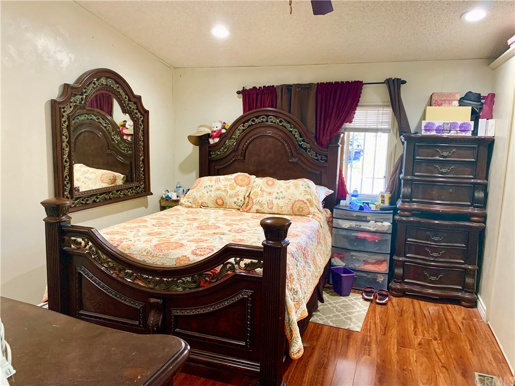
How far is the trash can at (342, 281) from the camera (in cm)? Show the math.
Endpoints: (342, 266), (342, 296)
Real size ≈ 28.9 cm
Apparent size = 296 - 266 = 30 px
Focal length ≈ 390 px
Depth = focal length · real size / apparent size = 390 · 28.9 / 30 = 375.7 cm
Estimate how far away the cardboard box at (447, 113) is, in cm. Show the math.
Endpoints: (424, 114), (471, 114)
Real size ≈ 43.2 cm
Apparent size = 471 - 424 = 47 px
Depth = focal length · real size / apparent size = 390 · 43.2 / 47 = 358.5 cm
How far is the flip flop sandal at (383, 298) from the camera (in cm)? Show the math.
Endpoints: (382, 289), (382, 305)
Real size ≈ 14.7 cm
Apparent size = 305 - 289 = 16 px
Depth = focal length · real size / apparent size = 390 · 14.7 / 16 = 358.3 cm
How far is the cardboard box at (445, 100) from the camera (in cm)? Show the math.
Endpoints: (429, 99), (459, 99)
Real size ≈ 27.9 cm
Apparent size = 459 - 429 = 30 px
Depth = focal length · real size / apparent size = 390 · 27.9 / 30 = 362.7 cm
